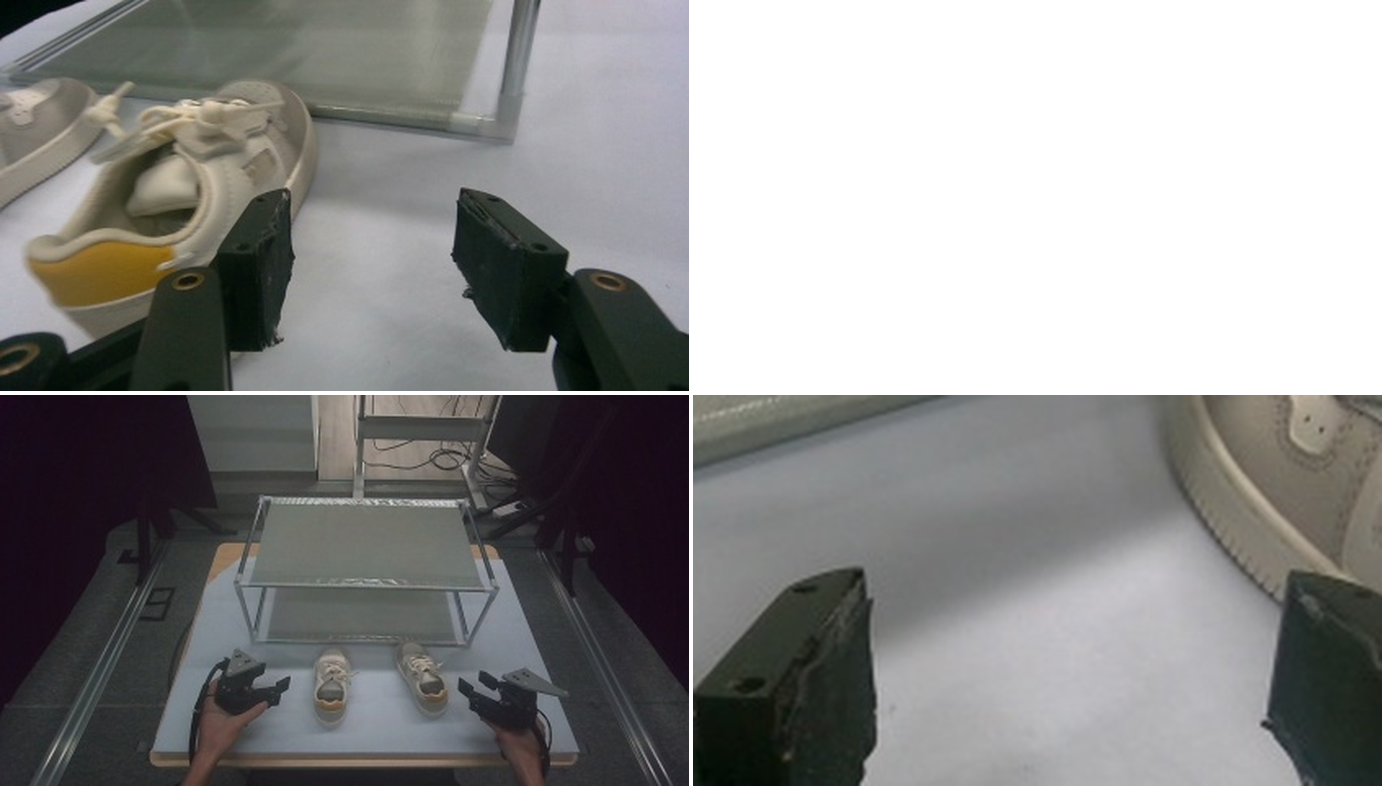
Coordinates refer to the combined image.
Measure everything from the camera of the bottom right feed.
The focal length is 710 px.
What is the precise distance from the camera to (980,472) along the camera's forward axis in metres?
0.18

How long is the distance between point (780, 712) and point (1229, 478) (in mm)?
126

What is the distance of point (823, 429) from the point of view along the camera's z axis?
0.18 m

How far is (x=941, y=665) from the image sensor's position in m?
0.15

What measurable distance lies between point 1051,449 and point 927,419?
0.03m

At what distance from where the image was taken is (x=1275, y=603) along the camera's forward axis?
0.564 feet

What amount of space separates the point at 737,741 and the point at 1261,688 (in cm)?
11.8

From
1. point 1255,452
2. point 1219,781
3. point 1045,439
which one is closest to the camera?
point 1219,781

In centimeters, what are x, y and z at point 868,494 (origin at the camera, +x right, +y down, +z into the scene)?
(-4.1, -2.3, 17.3)

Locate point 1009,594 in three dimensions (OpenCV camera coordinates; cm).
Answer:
(-0.6, 0.1, 16.3)

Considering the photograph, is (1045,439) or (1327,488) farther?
(1045,439)

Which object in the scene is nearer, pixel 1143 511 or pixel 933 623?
pixel 933 623

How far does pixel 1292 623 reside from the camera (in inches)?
3.88

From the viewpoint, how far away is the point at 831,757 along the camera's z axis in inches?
3.36

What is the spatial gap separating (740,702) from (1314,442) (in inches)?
5.08

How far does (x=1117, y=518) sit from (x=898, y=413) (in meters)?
0.06

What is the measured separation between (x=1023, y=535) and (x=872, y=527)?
3.6 centimetres

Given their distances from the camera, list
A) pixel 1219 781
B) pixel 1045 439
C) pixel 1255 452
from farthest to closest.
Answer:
pixel 1045 439, pixel 1255 452, pixel 1219 781

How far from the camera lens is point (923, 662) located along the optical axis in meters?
0.15

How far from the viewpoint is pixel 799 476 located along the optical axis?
0.568 ft

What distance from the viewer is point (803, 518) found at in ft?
0.55

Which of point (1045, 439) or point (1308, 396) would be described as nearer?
point (1308, 396)

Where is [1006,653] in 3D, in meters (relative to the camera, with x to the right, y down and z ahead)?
(-0.007, 0.014, 0.154)
